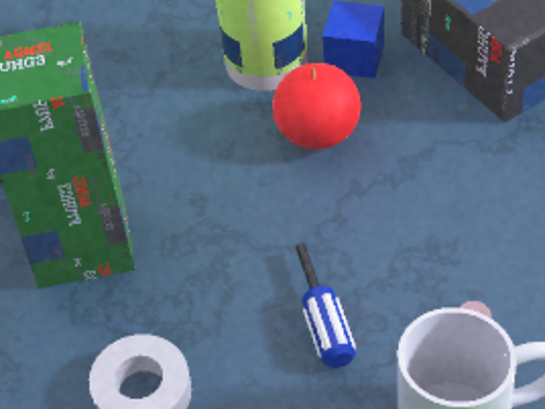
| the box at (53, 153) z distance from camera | 81 cm |
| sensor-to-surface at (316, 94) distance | 94 cm |
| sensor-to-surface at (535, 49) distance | 94 cm |
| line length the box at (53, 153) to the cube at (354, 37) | 28 cm |
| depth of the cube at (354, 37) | 99 cm |
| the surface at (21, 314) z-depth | 90 cm |
